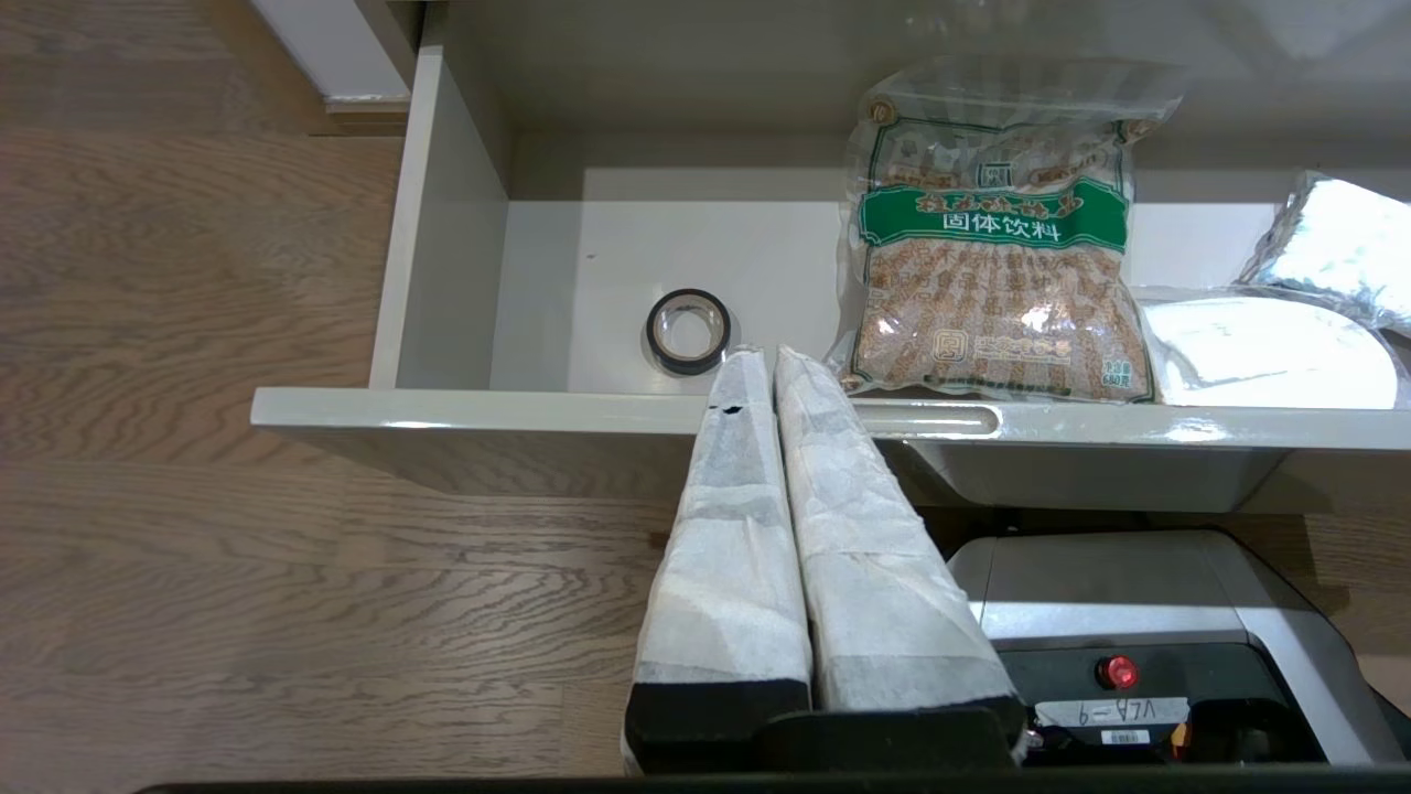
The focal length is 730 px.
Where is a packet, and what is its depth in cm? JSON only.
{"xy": [987, 312], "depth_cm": 48.4}
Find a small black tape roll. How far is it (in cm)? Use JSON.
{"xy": [678, 301], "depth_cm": 55.2}
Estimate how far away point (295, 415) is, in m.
0.337
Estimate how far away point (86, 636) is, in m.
0.905
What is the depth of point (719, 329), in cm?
54.7
